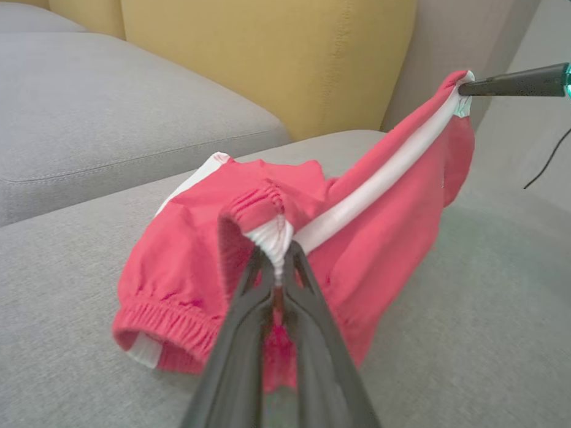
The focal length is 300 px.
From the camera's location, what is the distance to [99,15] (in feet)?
4.35

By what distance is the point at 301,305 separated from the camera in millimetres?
77

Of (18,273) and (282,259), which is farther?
(18,273)

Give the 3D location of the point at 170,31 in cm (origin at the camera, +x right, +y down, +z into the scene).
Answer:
(-37.9, -60.5, 99.3)

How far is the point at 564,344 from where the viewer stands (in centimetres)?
24.2

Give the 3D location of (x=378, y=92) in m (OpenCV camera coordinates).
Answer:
(0.235, -0.306, 0.770)

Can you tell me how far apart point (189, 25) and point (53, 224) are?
34.56 inches

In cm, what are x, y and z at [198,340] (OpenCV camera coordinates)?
(-3.9, 5.8, 13.2)

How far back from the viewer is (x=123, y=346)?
15.6 cm

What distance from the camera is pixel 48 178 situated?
39.1cm

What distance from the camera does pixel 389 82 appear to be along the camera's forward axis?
785 millimetres

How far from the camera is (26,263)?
21.7 cm

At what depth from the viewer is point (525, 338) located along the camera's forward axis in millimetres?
235

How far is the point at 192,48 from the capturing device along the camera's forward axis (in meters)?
0.93

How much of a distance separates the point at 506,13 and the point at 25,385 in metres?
0.93

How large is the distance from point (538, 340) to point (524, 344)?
1.9 centimetres

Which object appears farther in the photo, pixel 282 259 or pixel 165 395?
pixel 165 395

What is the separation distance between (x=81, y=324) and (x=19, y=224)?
0.491ft

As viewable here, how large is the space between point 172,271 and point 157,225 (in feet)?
0.16

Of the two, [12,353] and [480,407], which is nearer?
[12,353]

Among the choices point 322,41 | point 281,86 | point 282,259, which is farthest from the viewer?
point 281,86

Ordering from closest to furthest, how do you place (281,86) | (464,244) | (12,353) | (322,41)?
(12,353) → (464,244) → (322,41) → (281,86)

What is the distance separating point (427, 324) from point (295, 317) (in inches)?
7.32
